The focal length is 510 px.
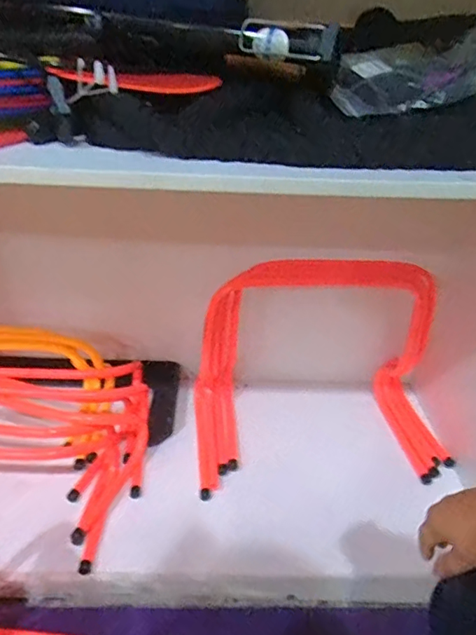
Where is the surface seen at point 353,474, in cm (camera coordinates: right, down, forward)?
(25.2, 34.2, 110.4)

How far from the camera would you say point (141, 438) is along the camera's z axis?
1098 mm

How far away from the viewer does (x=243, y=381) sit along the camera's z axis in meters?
1.404

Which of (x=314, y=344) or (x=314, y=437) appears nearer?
(x=314, y=437)

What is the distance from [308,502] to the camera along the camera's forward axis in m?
1.042

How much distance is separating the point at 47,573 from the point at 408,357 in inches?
34.67

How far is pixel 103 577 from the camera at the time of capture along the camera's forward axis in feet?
2.850

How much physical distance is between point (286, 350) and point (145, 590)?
654 millimetres

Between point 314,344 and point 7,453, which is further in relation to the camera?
point 314,344

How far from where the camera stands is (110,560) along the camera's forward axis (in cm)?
90.2

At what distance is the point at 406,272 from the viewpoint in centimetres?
107.2

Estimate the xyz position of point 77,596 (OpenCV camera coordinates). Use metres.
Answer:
(-0.292, 0.505, 0.922)

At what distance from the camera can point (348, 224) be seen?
1.130 metres

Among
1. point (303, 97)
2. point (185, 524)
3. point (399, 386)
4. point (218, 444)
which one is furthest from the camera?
point (399, 386)

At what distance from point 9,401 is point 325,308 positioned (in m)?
0.728

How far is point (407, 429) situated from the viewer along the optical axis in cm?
121.9

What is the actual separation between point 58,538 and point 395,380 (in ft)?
2.716

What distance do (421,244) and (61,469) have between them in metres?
0.895

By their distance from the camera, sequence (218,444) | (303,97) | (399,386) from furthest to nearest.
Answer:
1. (399,386)
2. (218,444)
3. (303,97)

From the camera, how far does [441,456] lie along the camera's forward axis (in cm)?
116.8

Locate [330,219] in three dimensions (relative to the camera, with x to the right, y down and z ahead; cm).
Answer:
(20.7, -21.9, 113.2)

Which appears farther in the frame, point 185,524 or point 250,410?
point 250,410

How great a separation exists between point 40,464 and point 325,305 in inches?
28.38
